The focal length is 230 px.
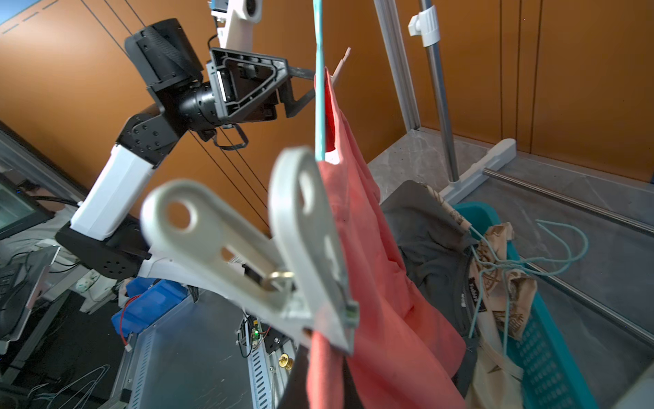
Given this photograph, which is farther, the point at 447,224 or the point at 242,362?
the point at 242,362

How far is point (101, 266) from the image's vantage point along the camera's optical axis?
39.4 centimetres

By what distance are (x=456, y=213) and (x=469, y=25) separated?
45.8 cm

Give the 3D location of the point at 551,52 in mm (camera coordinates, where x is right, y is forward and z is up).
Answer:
(453, 475, 287)

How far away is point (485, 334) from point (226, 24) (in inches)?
21.51

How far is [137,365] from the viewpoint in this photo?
707 mm

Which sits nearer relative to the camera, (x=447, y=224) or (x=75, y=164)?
(x=447, y=224)

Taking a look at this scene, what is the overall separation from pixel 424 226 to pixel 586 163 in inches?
16.64

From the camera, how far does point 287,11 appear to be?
0.626m

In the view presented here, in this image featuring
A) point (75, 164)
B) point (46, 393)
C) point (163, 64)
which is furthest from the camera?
point (46, 393)

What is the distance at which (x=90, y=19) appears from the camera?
48.2 centimetres

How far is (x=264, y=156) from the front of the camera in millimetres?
769

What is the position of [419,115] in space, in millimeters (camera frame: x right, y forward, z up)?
(365, 928, 330)

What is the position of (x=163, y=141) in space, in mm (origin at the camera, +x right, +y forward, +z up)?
(-228, 313, 81)

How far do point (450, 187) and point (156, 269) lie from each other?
2.245ft

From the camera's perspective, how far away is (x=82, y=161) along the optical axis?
0.576 m

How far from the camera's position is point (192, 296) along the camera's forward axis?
2.670 feet

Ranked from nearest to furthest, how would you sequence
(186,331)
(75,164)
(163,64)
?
(163,64) < (75,164) < (186,331)

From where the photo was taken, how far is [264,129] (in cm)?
73.4

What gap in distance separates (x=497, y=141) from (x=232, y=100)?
0.766 m

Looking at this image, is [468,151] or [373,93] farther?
[373,93]

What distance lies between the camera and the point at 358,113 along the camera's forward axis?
33.40 inches

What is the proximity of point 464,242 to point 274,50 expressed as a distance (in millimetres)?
657
